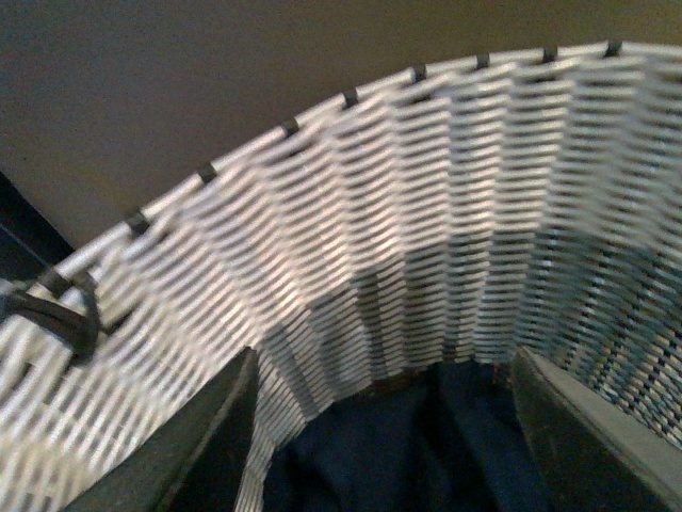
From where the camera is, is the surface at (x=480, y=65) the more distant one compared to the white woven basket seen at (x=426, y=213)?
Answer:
nope
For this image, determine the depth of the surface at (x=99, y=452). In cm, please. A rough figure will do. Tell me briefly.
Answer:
That's 17 cm.
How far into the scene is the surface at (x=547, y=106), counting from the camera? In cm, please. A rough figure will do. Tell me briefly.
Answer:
About 23 cm from the camera.
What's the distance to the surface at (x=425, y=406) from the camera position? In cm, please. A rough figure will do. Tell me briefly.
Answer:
Its depth is about 38 cm.
